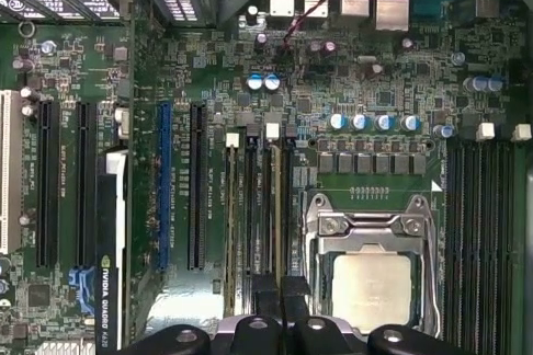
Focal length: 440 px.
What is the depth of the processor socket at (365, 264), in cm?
24.6
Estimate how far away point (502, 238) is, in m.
0.242
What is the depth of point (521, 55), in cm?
24.8
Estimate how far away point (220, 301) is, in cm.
23.7
